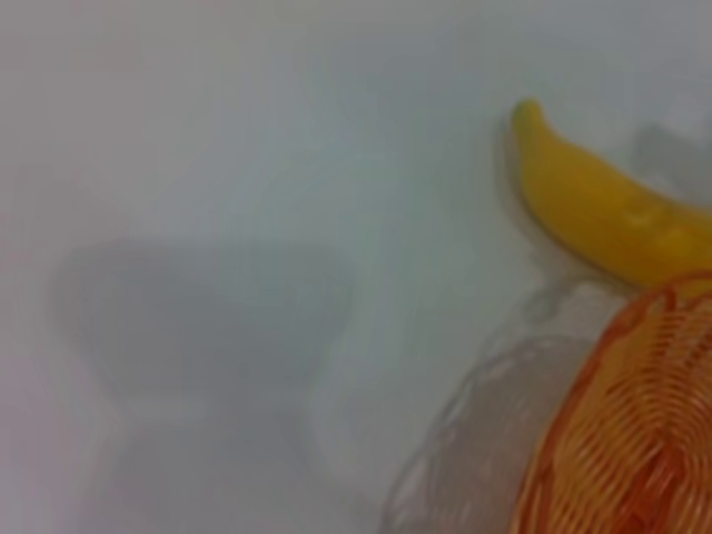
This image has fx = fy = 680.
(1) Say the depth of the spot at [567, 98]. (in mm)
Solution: 376 millimeters
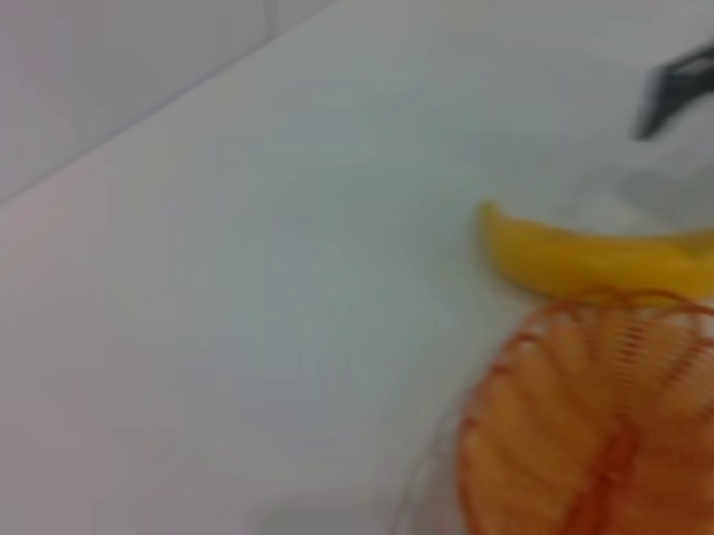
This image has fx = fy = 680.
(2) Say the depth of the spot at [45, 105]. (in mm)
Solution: 463 millimeters
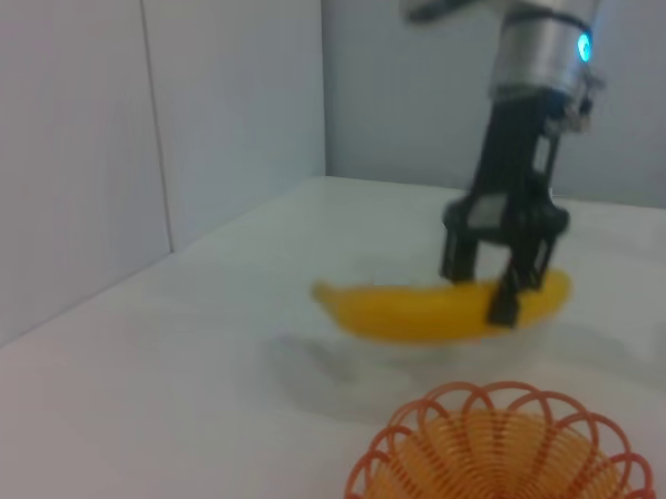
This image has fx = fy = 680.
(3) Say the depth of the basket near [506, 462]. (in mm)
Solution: 368 millimeters
